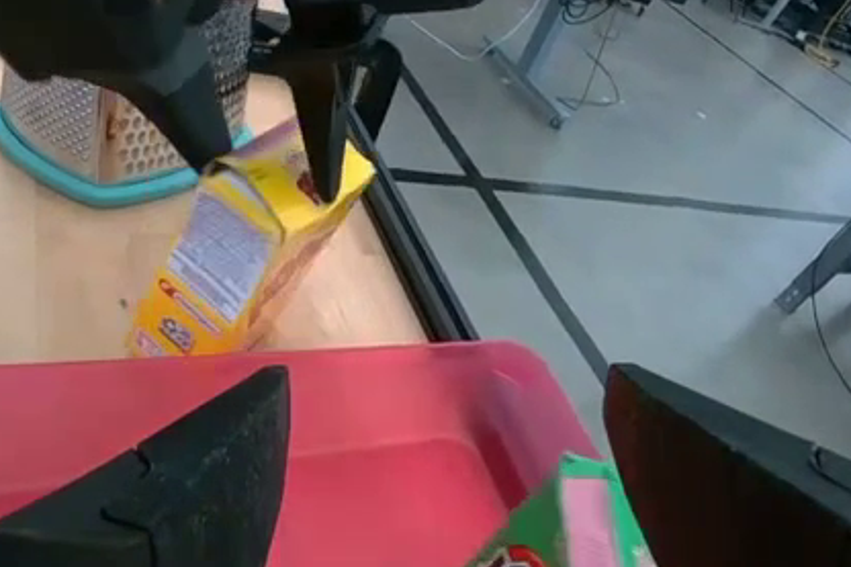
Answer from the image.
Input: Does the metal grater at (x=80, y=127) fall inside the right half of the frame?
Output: No
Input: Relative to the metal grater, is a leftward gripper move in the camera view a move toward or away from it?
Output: Toward
